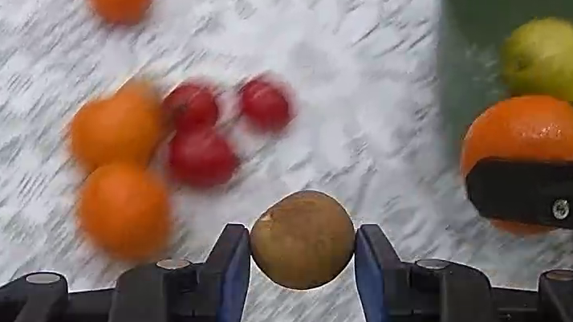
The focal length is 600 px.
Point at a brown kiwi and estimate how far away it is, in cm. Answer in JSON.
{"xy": [302, 241], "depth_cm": 14.3}
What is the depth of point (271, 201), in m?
0.30
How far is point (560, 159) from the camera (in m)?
0.17
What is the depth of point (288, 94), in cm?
32.1
